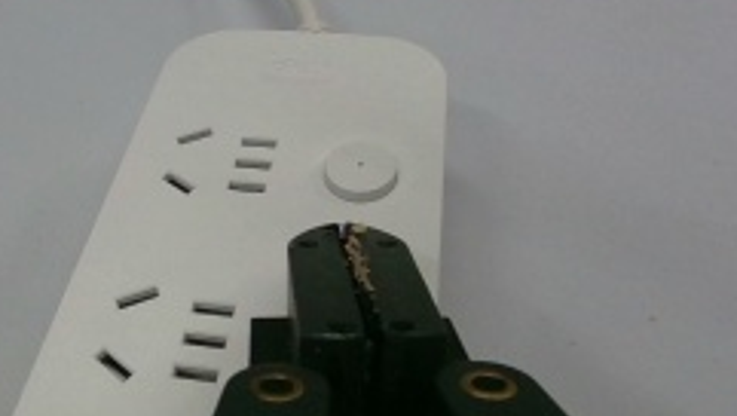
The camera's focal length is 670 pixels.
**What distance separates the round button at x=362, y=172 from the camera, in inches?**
5.3 in

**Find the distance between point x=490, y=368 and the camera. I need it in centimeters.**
7.5 cm

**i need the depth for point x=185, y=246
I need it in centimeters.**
12.3 cm

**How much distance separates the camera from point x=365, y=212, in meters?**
0.131 m

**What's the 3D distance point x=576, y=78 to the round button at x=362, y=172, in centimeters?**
10.7 cm

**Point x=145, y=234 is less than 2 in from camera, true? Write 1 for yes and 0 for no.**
0

